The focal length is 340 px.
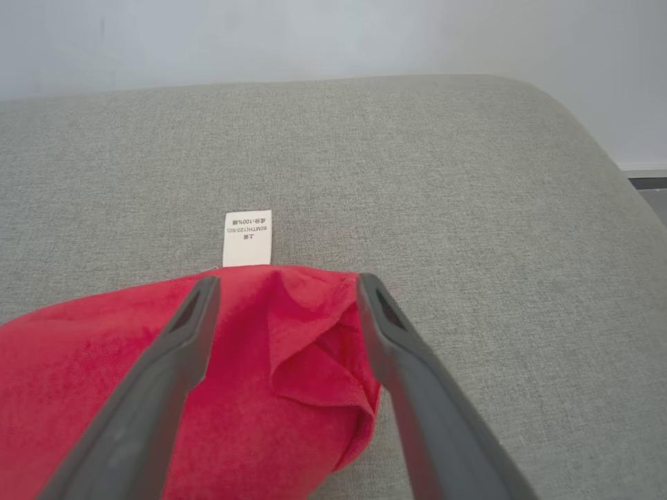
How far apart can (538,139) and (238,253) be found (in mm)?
276

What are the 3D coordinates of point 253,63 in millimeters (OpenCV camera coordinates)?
(-106, -245, 455)

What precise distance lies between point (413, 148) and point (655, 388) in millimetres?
208

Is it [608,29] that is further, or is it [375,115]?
[608,29]

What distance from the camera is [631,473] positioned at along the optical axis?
0.522 feet

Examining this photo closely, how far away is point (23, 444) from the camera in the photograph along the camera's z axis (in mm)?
114

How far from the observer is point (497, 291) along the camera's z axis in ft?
0.67

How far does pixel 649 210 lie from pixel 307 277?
28.6 cm

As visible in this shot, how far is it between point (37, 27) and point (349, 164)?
438mm

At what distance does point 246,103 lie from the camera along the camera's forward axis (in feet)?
0.97

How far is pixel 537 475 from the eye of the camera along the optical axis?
15.3 cm

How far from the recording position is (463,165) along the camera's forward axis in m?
0.27

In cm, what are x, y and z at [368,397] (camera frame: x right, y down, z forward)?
(1.5, 6.3, 14.2)

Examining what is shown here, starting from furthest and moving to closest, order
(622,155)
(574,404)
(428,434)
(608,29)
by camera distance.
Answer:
(622,155) → (608,29) → (574,404) → (428,434)

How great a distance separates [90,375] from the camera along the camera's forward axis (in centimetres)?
13.0

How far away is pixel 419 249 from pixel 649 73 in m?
0.60

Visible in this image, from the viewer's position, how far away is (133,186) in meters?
0.22

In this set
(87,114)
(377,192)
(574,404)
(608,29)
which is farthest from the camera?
(608,29)

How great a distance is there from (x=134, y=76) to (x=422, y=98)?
373mm

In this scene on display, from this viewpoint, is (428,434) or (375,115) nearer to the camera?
(428,434)

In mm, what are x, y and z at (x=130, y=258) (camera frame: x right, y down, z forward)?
(-116, 5, 185)

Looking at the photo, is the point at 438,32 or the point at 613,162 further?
the point at 438,32

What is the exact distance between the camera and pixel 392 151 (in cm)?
26.9
